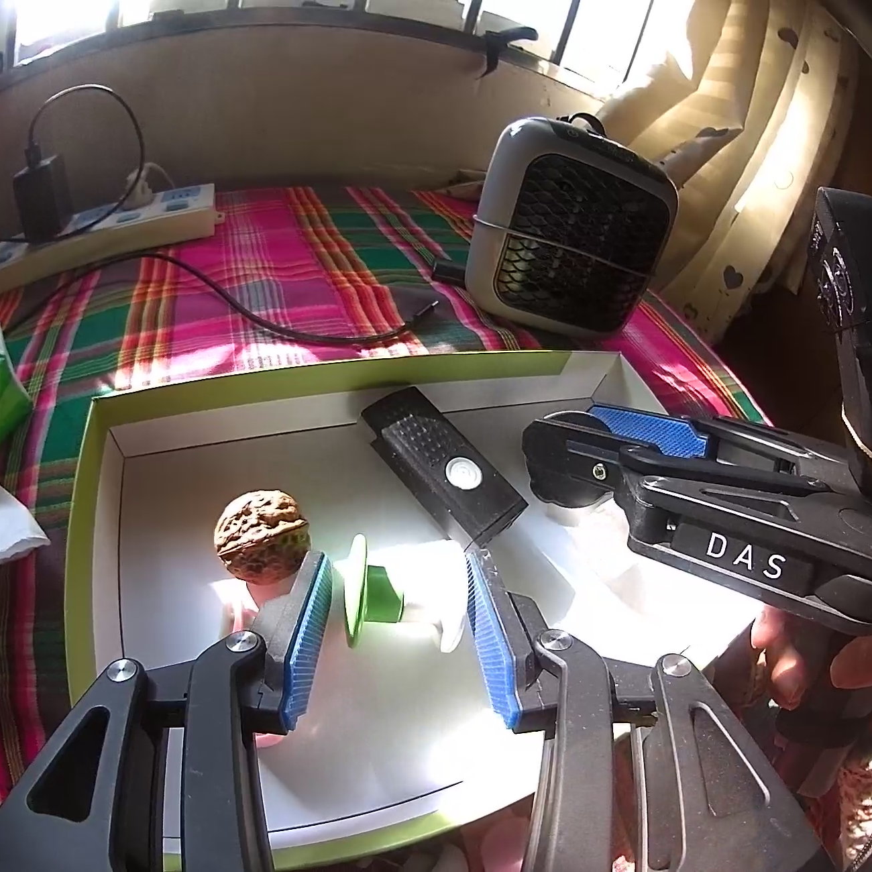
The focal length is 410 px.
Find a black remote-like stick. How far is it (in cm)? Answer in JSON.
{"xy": [443, 463], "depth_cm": 14.1}
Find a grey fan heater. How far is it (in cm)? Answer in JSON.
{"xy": [571, 235], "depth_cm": 18.9}
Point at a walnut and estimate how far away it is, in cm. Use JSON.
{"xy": [261, 533], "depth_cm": 11.3}
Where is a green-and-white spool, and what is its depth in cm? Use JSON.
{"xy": [373, 597], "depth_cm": 10.2}
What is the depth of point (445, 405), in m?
0.180
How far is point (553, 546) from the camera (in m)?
0.154
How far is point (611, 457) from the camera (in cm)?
13.0
